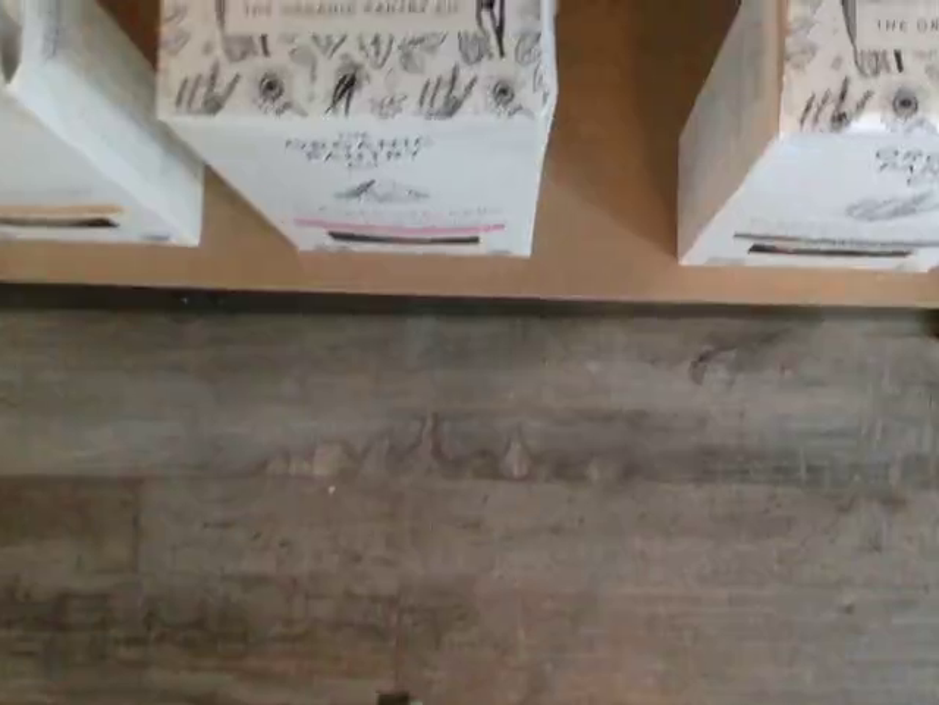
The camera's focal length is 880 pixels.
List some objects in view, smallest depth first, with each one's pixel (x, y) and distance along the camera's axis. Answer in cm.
1. white cardboard box: [812, 137], 26.8 cm
2. white cardboard box: [358, 125], 27.5 cm
3. white cardboard box: [85, 154], 33.4 cm

